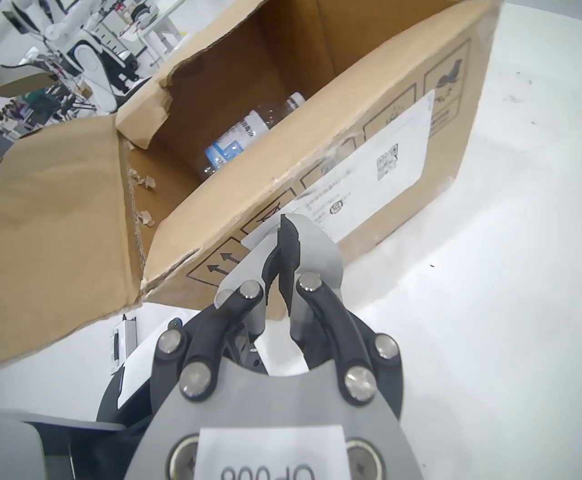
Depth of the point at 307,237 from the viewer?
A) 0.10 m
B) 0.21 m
A)
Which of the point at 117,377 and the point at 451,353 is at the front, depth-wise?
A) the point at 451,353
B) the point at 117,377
A)
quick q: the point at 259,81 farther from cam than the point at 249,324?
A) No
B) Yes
B)
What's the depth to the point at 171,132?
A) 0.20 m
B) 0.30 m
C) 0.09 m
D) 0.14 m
B)
